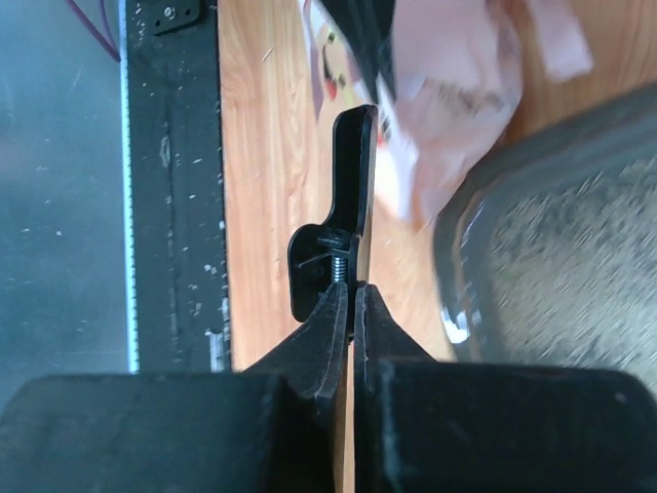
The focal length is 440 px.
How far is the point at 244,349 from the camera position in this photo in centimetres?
41.6

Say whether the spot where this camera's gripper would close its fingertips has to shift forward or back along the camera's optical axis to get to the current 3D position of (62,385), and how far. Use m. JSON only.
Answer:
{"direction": "back", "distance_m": 0.114}

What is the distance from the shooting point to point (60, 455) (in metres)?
0.032

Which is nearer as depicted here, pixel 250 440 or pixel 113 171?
pixel 250 440

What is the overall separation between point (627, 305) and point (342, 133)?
24.7 cm

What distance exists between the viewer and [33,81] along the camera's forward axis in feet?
1.844

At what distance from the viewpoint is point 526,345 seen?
305 millimetres

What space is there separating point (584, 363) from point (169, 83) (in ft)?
1.477

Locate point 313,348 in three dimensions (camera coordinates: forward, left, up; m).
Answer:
(0.092, 0.003, -0.021)

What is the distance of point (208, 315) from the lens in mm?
433

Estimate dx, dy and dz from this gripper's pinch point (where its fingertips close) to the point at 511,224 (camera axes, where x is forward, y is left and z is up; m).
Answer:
(0.163, -0.132, 0.033)

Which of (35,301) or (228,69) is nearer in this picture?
(228,69)

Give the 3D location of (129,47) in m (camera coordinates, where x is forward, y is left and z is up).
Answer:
(0.484, 0.215, 0.216)

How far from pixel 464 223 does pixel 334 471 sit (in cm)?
28.7

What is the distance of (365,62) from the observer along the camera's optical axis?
18.0 centimetres

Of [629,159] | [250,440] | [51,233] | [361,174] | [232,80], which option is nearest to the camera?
[250,440]

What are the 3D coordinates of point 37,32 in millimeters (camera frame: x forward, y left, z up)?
(561, 362, 267)

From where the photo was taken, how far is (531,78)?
0.311m

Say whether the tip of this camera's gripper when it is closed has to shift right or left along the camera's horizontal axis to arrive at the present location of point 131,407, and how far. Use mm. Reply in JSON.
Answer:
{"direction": "left", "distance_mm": 16}

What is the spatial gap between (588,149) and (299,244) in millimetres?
251

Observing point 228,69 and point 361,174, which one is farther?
point 228,69

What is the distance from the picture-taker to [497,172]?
0.318 metres

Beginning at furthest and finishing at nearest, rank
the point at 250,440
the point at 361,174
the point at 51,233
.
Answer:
the point at 51,233 → the point at 361,174 → the point at 250,440

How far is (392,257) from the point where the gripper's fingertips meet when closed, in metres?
0.212

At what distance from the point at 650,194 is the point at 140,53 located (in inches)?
19.25

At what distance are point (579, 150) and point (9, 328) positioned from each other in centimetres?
65.9

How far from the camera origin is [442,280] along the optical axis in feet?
1.100
